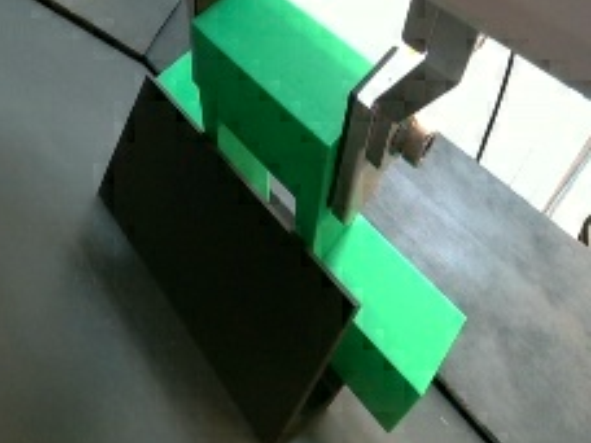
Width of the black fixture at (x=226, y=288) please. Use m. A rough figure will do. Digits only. 0.05
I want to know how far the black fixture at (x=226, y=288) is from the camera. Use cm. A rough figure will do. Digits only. 15
